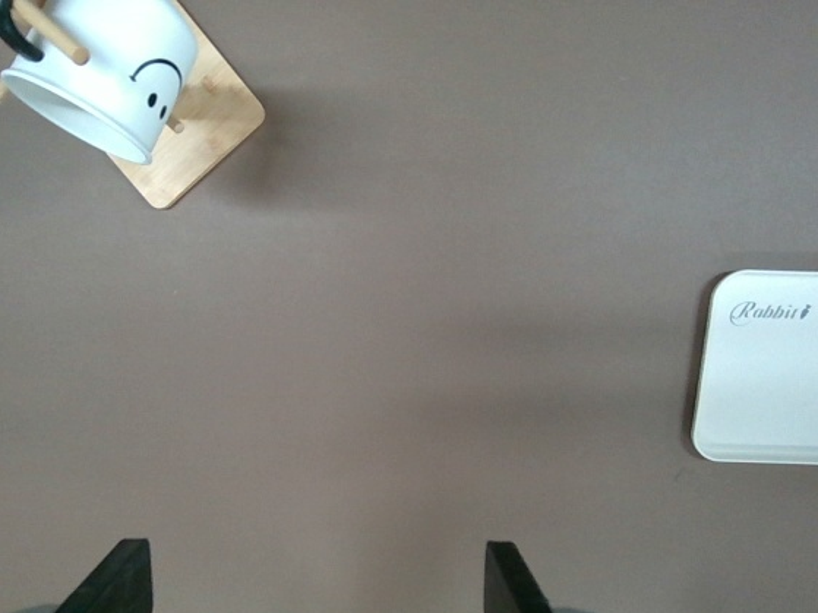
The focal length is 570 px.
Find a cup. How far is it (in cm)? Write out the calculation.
Pixel: (113, 101)
Edges: (5, 81), (183, 81)
Size in pixels = 183 - 5 = 178 px
Actual size: about 10.1 cm
Distance from the camera = focal length * actual size / size in pixels = 570 * 10.1 / 178 = 32.3 cm
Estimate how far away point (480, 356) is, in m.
0.646
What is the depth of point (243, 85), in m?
0.589
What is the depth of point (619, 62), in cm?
58.7
